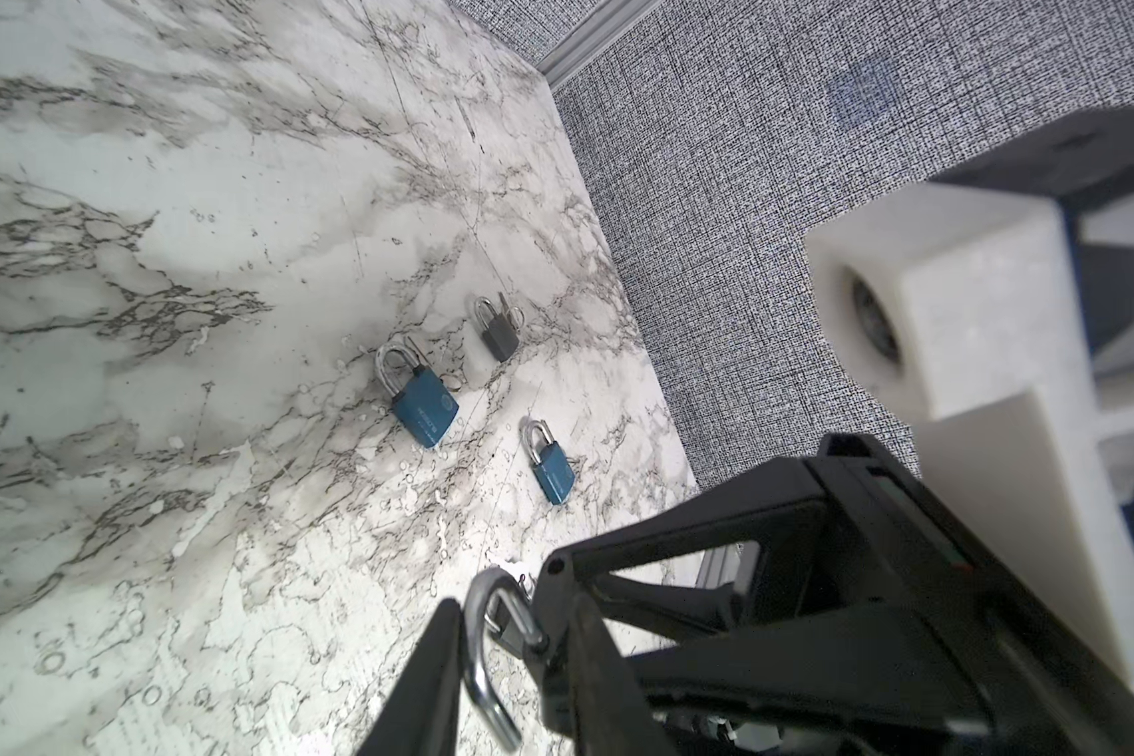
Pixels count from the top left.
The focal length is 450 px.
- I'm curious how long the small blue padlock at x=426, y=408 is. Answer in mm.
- ~64 millimetres
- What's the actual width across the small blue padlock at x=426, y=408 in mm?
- ~35 millimetres
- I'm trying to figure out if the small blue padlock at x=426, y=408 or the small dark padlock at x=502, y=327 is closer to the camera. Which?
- the small blue padlock
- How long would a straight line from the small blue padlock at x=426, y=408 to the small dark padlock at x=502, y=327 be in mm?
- ~121 millimetres
